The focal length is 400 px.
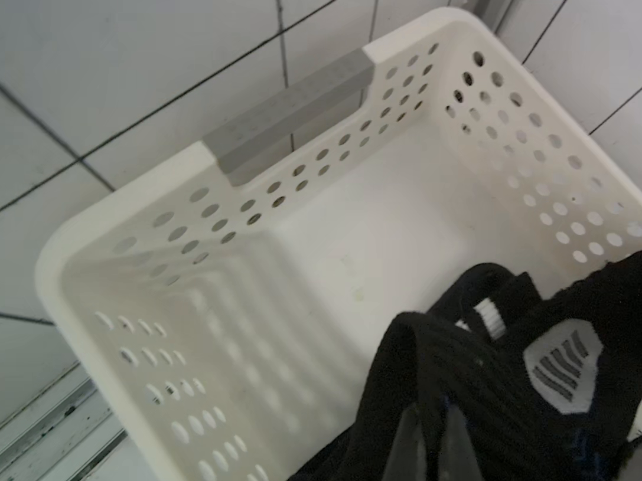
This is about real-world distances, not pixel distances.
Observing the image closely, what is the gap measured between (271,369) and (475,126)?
0.173m

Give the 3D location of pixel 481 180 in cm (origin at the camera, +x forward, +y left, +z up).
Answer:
(25.0, -10.9, 3.8)

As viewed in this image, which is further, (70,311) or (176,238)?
(176,238)

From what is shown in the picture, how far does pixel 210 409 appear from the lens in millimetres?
192

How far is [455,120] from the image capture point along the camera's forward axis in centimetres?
24.1

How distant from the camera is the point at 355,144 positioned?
0.233 m

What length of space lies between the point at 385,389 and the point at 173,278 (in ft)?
0.445

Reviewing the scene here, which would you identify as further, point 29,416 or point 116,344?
point 29,416

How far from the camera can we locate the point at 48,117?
0.499ft

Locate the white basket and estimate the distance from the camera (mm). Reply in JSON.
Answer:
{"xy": [130, 212], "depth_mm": 166}

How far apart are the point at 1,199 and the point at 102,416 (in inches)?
4.50

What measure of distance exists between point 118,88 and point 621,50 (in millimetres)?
284

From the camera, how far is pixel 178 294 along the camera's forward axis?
0.724 feet

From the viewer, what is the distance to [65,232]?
6.37 inches

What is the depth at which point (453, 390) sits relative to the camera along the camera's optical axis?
8.2 cm

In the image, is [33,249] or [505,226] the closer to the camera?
[33,249]

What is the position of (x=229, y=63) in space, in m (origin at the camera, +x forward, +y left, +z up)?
(0.178, 0.037, 0.071)

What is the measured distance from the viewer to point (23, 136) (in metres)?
0.152

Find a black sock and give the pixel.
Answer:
[510,363]
